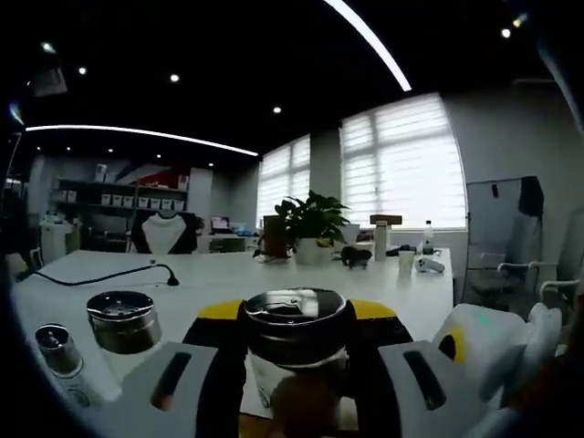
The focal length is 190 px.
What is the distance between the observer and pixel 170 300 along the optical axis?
33.0cm

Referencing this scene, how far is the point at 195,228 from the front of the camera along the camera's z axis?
1.075 metres

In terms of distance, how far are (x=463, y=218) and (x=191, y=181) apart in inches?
228.90

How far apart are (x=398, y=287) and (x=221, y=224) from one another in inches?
129.10

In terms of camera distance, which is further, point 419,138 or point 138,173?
point 138,173

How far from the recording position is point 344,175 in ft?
9.079

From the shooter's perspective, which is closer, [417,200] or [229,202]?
[417,200]

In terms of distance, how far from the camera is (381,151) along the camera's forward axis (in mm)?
2329

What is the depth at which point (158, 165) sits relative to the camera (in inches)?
161.34

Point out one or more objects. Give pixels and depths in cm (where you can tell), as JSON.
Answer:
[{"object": "smaller capped bottle", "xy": [60, 351]}, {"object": "steel cap", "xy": [297, 321]}, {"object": "potted plant", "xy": [313, 228], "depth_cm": 94.3}]

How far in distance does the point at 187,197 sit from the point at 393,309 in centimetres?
532.7

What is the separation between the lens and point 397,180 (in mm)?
2157

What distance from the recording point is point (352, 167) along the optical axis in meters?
2.669

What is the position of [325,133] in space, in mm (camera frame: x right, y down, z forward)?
(464, -1423, 3056)

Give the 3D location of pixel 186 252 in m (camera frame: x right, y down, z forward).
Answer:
(-0.678, 0.217, 1.008)

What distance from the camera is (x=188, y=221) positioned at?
3.524 feet

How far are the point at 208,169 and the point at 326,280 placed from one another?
5414 millimetres
